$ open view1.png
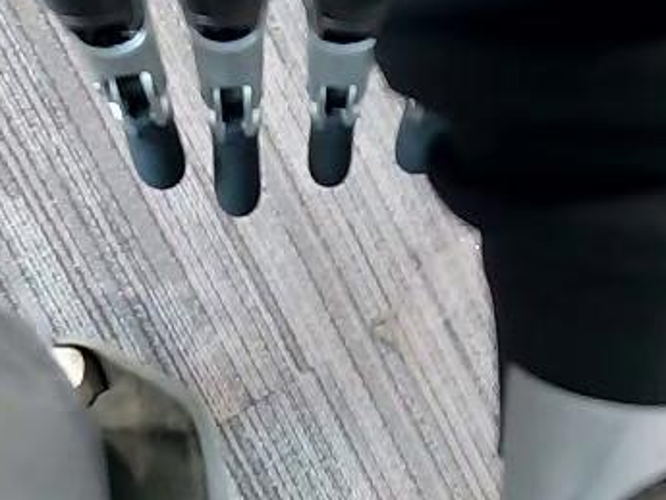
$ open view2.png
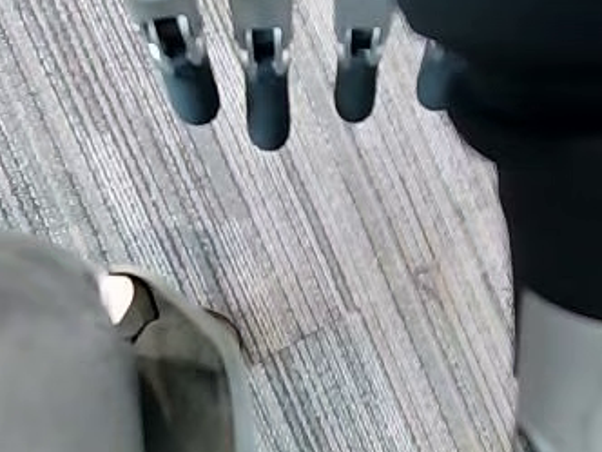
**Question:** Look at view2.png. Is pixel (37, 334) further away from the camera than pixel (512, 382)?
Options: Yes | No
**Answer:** No

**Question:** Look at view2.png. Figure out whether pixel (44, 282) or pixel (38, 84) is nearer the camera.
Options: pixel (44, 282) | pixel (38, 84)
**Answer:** pixel (44, 282)

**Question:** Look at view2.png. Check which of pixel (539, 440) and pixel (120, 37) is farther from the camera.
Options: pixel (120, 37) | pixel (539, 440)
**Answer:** pixel (120, 37)

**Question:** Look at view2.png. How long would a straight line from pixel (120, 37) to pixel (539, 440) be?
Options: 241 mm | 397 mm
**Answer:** 397 mm

